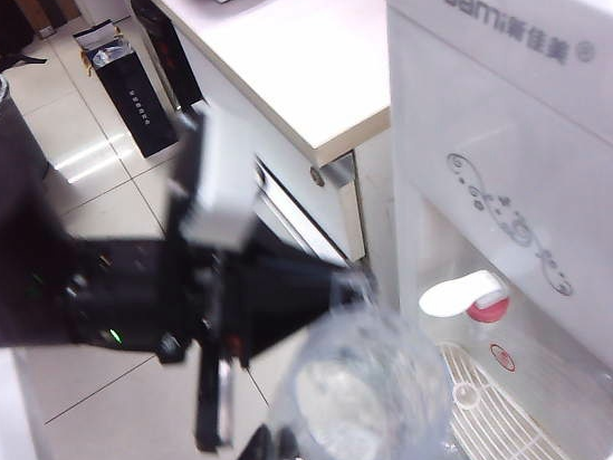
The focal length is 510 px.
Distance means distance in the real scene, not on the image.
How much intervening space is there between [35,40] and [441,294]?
256.3 centimetres

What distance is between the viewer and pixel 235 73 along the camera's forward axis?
521mm

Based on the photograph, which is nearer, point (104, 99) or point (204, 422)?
point (204, 422)

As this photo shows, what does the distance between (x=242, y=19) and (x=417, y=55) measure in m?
0.389

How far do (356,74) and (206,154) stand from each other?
1.064 ft

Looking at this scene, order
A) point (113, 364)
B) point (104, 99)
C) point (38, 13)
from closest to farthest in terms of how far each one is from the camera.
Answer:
point (113, 364) → point (104, 99) → point (38, 13)

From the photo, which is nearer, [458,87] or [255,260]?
[458,87]

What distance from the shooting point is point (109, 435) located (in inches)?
43.36

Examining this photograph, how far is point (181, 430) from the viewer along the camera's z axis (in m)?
1.083

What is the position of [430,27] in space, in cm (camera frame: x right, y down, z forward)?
(5.3, -8.7, 22.0)

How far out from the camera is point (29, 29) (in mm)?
2290

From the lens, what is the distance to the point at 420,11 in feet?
0.726

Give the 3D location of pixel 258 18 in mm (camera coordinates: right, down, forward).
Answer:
(-53, -235, 571)

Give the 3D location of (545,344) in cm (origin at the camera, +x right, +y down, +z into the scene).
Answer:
(15.5, 7.4, 32.7)

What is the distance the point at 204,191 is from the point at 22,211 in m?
0.083

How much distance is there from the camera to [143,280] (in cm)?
24.8

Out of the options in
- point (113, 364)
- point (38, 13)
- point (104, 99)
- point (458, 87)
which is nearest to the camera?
point (458, 87)

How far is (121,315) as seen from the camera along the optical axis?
246 millimetres

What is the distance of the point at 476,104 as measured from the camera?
0.712ft

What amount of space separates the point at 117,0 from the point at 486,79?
2341mm

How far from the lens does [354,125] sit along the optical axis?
1.437 feet

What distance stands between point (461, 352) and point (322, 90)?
277 millimetres

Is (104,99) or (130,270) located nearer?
(130,270)
